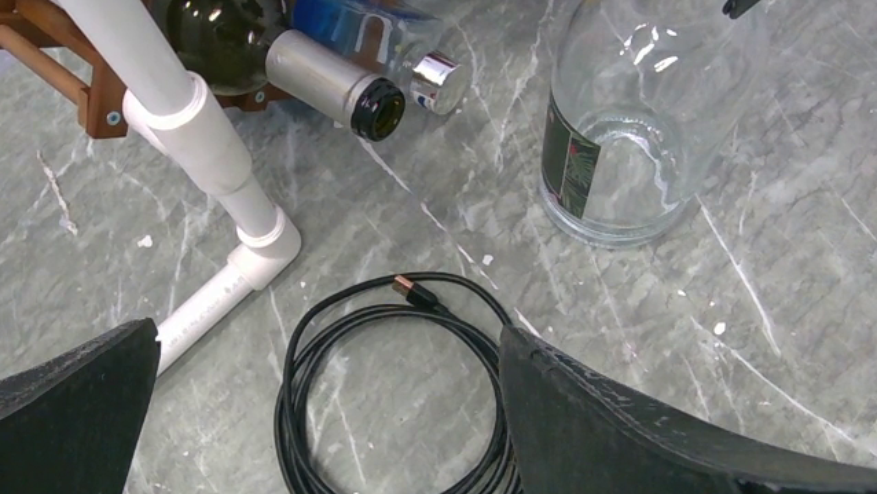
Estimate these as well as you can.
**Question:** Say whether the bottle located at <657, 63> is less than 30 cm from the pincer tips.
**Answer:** Yes

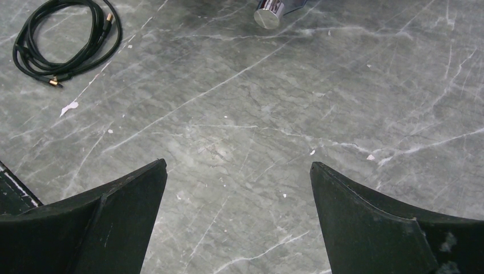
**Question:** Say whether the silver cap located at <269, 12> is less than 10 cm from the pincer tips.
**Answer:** No

